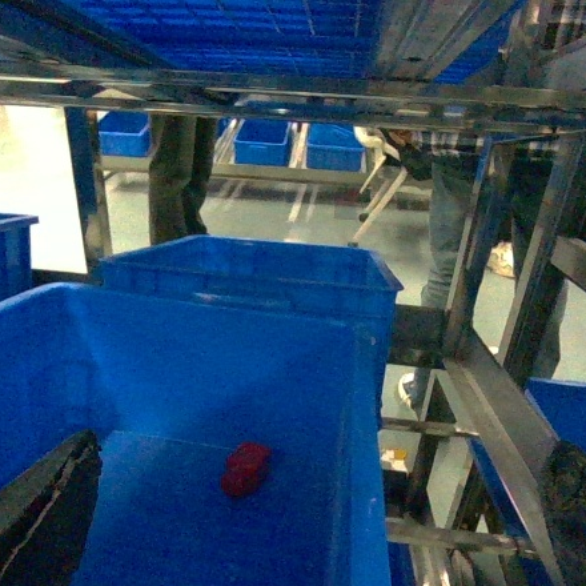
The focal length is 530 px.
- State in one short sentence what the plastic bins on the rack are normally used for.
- They are normally used for storing and carrying items.
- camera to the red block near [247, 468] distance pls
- 49.5 centimeters
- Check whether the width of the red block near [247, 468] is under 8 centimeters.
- yes
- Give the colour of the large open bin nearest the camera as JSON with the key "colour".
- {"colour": "blue"}
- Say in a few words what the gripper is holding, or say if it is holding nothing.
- Nothing
